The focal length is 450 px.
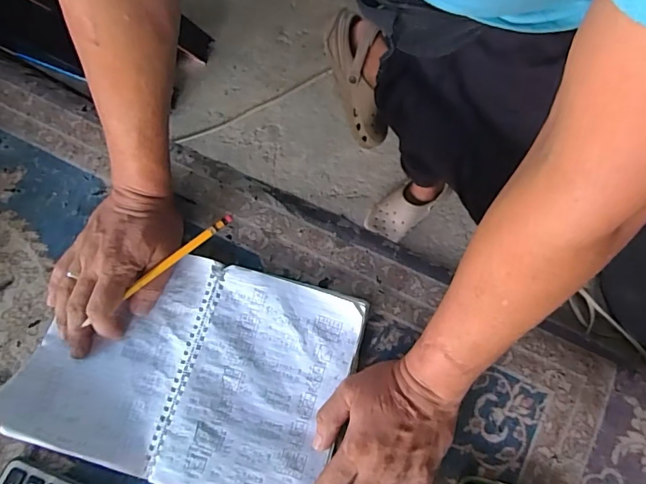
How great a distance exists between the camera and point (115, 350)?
453mm

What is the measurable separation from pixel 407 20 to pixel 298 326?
0.355 meters

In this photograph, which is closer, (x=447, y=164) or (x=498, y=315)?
(x=498, y=315)

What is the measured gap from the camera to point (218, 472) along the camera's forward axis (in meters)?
0.403

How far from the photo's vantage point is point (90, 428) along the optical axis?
424 mm

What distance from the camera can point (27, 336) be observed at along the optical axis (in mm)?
468

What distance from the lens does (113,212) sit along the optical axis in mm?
453

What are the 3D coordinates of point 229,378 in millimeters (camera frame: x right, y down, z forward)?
(-85, 126, 429)

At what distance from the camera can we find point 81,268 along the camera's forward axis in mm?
441

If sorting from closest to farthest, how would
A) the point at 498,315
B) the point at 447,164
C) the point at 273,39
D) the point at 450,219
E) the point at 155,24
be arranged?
1. the point at 498,315
2. the point at 155,24
3. the point at 447,164
4. the point at 450,219
5. the point at 273,39

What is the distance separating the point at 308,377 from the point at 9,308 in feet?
1.014

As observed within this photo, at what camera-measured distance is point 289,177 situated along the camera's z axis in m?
1.331

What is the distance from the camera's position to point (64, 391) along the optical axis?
0.436 m

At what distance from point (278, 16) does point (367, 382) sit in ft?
4.689

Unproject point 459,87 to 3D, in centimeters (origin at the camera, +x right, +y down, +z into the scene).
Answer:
(18.1, -20.4, 58.3)

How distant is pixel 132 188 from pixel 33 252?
14.0cm

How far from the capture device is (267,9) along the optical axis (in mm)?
1516

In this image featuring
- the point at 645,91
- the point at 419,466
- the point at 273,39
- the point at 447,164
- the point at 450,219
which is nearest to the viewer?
the point at 645,91

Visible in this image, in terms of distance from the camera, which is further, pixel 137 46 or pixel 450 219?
pixel 450 219

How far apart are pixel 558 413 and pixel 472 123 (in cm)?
38.4

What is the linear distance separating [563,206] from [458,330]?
0.467ft

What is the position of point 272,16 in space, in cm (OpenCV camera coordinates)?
(-16.2, -74.6, 150.4)
